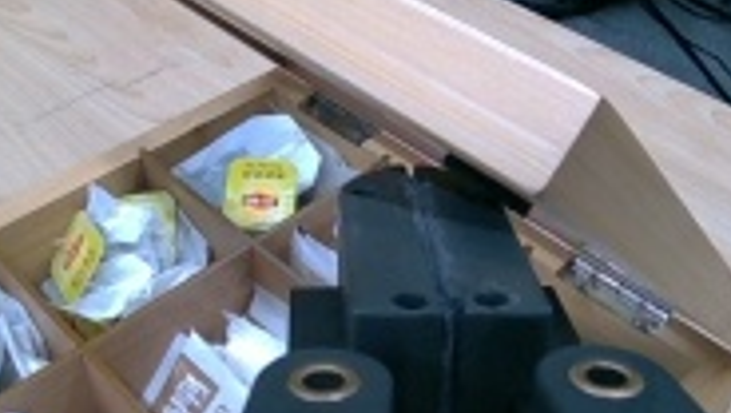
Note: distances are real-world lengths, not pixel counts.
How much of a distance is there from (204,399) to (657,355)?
0.479 ft

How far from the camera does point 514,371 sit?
3.08 inches

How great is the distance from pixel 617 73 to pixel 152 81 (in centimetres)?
27.9

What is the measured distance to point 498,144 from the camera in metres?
0.084

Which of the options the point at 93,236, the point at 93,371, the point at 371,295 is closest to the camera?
the point at 371,295

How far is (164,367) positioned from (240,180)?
89 mm

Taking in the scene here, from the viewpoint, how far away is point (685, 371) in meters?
0.277

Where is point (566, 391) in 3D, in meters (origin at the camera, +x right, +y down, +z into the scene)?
(0.016, 0.015, 0.069)

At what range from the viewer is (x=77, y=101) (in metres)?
0.488

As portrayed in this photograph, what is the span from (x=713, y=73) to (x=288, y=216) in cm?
159.0

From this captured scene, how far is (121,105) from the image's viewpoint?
1.592 feet

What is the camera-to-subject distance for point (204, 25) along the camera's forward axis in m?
0.552

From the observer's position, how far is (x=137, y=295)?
30.2 cm

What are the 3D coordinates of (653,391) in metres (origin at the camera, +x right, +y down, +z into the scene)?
(0.022, 0.014, 0.069)

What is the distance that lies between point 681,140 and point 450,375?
0.435 metres

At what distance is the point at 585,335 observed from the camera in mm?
293

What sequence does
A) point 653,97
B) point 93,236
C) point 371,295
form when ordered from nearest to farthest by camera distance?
point 371,295, point 93,236, point 653,97

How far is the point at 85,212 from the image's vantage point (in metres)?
0.327

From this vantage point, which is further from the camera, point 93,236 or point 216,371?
point 93,236

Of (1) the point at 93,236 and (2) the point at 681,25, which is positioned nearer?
(1) the point at 93,236

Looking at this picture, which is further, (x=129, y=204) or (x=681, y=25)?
(x=681, y=25)

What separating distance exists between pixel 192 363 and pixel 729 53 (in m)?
1.747

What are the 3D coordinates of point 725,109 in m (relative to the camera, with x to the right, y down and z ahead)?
(0.206, -0.056, 0.501)
